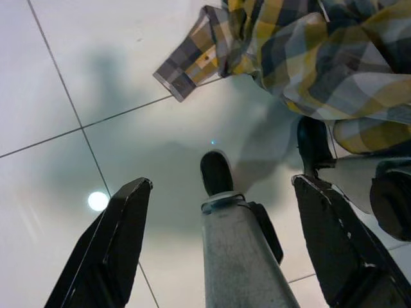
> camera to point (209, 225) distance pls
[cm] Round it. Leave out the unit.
28
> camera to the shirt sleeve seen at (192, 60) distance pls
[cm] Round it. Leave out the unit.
58
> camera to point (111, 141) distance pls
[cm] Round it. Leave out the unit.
62
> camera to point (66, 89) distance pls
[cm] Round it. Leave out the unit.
61
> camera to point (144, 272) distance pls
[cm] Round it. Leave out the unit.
68
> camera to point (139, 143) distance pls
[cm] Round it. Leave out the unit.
63
